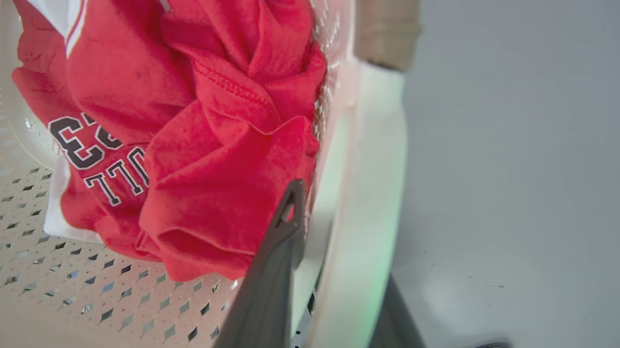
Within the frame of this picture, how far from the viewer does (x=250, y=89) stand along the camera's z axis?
0.134 meters

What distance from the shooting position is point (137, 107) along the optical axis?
147 millimetres

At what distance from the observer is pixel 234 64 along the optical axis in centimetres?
14.1

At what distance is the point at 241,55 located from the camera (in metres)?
0.137

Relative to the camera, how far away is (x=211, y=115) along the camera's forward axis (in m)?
0.138

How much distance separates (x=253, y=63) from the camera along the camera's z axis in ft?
0.445

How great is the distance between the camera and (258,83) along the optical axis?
5.49 inches
